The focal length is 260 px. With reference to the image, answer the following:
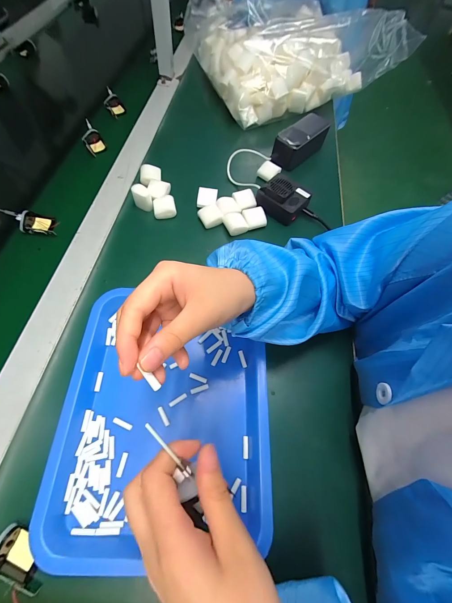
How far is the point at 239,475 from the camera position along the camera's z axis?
0.290m

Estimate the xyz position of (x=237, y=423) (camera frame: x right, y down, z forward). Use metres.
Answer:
(0.013, 0.145, 0.315)

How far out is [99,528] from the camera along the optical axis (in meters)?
0.259

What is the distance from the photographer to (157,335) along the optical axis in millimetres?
173

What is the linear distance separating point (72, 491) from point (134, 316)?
0.230 m

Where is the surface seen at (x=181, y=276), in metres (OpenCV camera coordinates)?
(-0.033, -0.019, 0.190)

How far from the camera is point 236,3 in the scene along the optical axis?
28.72 inches

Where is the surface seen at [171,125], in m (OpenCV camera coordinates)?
(-0.130, -0.414, 0.610)

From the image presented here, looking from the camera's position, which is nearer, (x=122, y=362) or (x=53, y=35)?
(x=122, y=362)

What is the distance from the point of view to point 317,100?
2.027 feet

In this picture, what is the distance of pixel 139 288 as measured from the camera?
174 mm

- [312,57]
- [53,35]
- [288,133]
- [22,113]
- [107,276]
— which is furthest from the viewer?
[53,35]

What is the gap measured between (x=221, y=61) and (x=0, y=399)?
76.2cm

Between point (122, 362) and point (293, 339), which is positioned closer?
point (122, 362)

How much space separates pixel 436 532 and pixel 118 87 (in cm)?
135.8

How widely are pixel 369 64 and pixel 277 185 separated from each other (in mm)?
487

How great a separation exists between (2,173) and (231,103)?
92.0cm

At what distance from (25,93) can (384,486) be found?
1.365m

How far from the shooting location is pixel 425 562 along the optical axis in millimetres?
182

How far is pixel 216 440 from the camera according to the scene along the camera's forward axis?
304 millimetres

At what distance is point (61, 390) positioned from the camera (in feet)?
1.037

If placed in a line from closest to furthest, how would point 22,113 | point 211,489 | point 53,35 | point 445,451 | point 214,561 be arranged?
point 214,561 → point 211,489 → point 445,451 → point 22,113 → point 53,35

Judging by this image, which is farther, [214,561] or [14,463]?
[14,463]
